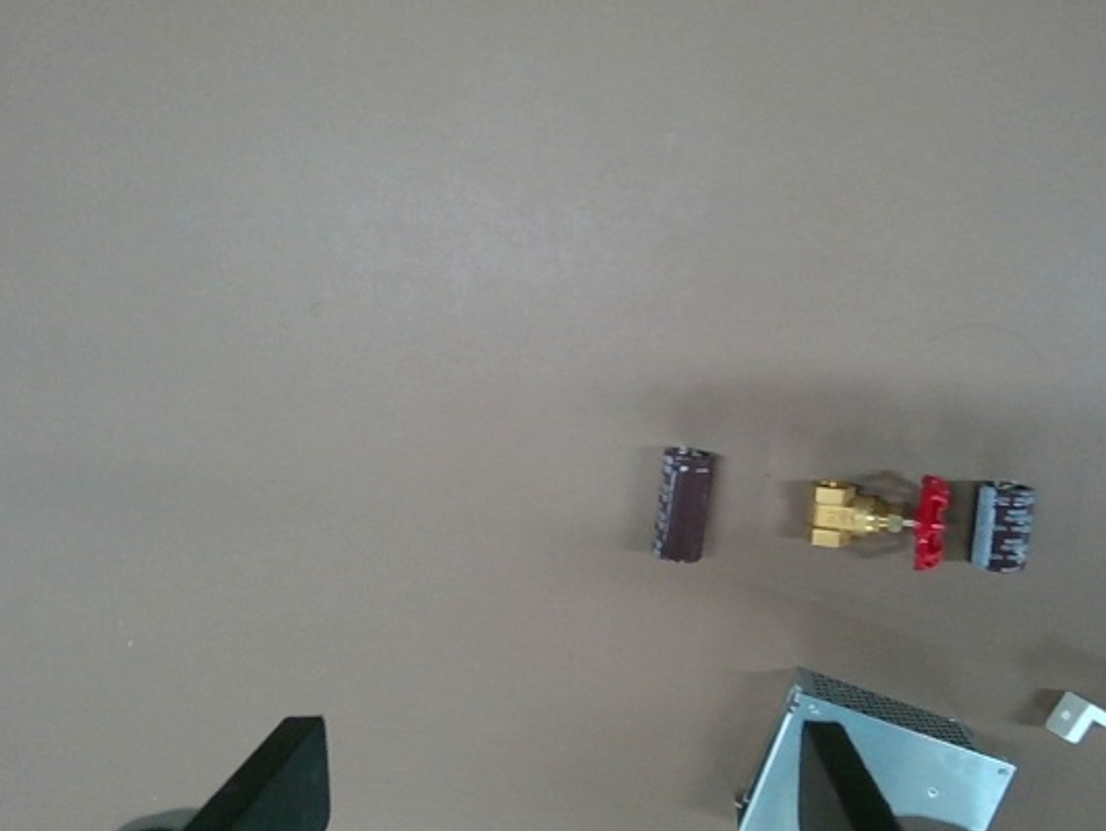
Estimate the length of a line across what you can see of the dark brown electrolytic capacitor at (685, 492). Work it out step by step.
Actual size ≈ 6.4 cm
Opposite edges: (675, 559), (692, 448)
Size in the image = √((692 − 675)² + (559 − 448)²) = 112 px
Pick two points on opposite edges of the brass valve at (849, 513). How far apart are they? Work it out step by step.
Actual size ≈ 4.9 cm
Opposite edges: (812, 513), (904, 513)
Size in the image = 904 − 812 = 92 px
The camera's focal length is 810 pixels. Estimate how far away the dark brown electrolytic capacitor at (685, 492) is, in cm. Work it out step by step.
Distance = focal length × actual size / size in the image = 810 × 6.4 / 112 = 46.3 cm
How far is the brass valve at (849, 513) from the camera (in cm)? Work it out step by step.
Distance = focal length × actual size / size in the image = 810 × 4.9 / 92 = 43.1 cm
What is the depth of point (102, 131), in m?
0.470
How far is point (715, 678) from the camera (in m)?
0.496
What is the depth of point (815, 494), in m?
0.455
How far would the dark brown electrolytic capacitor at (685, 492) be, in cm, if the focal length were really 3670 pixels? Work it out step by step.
Distance = focal length × actual size / size in the image = 3670 × 6.4 / 112 = 209.7 cm
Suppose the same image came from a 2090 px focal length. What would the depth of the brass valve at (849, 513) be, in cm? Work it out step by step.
Distance = focal length × actual size / size in the image = 2090 × 4.9 / 92 = 111.3 cm
